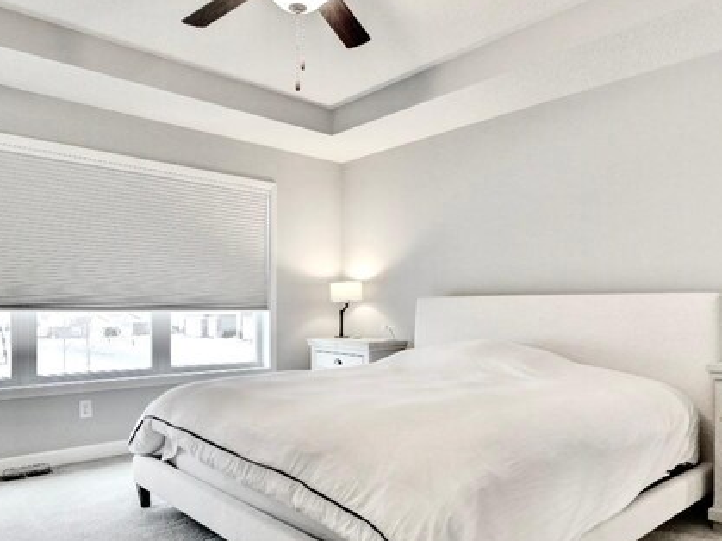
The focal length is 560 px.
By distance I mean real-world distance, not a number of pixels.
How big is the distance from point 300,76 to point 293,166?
130 centimetres

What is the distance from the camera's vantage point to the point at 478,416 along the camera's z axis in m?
1.97

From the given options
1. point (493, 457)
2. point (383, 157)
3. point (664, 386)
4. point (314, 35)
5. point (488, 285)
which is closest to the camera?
point (493, 457)

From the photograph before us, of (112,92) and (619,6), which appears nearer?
(619,6)

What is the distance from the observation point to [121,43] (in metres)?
3.56

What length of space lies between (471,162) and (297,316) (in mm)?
2069

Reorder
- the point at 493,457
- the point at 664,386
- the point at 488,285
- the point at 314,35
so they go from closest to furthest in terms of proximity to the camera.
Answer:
the point at 493,457 → the point at 664,386 → the point at 314,35 → the point at 488,285

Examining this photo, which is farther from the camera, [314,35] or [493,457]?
[314,35]

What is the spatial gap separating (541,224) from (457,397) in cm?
194

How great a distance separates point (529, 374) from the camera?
2.93 meters

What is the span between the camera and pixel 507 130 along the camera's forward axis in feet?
13.4

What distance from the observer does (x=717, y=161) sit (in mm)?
3042

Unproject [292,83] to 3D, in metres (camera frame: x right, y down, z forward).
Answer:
(-0.48, -1.32, 4.07)

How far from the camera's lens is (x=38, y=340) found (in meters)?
3.90

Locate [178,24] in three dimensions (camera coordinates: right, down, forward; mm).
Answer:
(-1024, -1381, 3276)

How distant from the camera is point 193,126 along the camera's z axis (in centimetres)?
448

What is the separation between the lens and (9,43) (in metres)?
3.17

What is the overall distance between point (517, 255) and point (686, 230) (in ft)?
3.71

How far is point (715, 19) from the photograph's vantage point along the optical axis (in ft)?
8.89

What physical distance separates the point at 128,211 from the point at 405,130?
7.14 ft

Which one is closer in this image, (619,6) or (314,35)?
(619,6)

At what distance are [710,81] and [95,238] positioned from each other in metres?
4.03

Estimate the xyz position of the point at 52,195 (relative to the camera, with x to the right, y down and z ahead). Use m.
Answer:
(-2.06, -0.50, 3.89)
